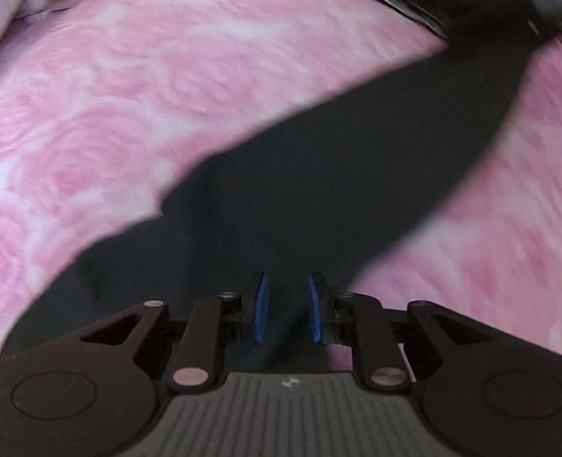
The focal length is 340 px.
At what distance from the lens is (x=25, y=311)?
0.654 feet

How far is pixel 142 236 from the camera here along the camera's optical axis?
0.697 ft

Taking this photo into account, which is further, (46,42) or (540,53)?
(46,42)

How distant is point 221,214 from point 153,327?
0.447ft

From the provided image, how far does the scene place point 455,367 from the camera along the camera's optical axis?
0.063m

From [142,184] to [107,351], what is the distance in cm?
19.6

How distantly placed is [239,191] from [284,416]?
17.9 cm

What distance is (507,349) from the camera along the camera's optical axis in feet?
0.209

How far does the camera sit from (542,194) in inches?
8.14

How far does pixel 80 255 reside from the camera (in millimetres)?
216

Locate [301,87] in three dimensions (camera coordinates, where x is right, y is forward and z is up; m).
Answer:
(0.017, 0.272, 0.120)

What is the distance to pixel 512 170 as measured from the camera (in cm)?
21.9

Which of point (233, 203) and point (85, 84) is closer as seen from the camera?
point (233, 203)

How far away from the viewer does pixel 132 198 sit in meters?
0.238

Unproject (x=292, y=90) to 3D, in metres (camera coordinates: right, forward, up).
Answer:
(0.010, 0.271, 0.117)

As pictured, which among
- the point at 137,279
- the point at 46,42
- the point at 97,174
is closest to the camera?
the point at 137,279

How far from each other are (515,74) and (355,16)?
191 mm

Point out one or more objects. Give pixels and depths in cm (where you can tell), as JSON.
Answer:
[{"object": "pink rose-print bedspread", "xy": [161, 59], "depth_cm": 32.1}, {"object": "black garment", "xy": [364, 145]}]
